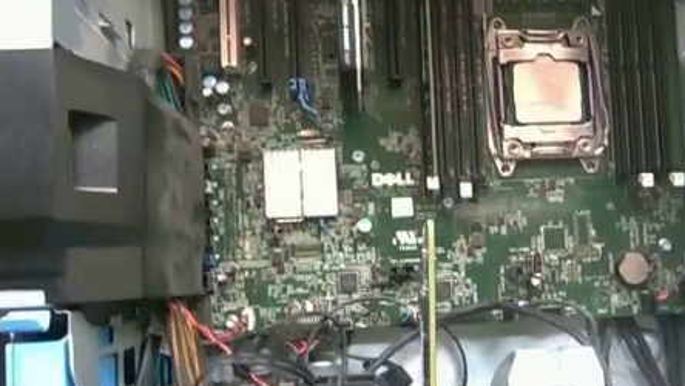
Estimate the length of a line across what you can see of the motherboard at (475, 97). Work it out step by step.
Physical size ~ 31.1 cm
Endpoints: (186, 104), (673, 93)
Size in pixels = sqrt((673 - 186)**2 + (104 - 93)**2) = 487 px
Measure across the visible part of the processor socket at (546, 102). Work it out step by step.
Physical size ~ 8.2 cm
Endpoints: (545, 32), (548, 158)
Size in pixels = sqrt((548 - 545)**2 + (158 - 32)**2) = 126 px
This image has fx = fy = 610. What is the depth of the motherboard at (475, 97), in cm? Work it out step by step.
Depth = focal length * physical size / size in pixels = 610 * 31.1 / 487 = 39.0 cm
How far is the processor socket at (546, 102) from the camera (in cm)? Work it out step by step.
Depth = focal length * physical size / size in pixels = 610 * 8.2 / 126 = 39.7 cm
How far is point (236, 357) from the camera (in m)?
0.28
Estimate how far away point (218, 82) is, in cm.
38.0
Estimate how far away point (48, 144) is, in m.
0.23
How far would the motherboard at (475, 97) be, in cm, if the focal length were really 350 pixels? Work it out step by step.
Depth = focal length * physical size / size in pixels = 350 * 31.1 / 487 = 22.4 cm
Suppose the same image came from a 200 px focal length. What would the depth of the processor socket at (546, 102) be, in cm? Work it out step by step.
Depth = focal length * physical size / size in pixels = 200 * 8.2 / 126 = 13.0 cm
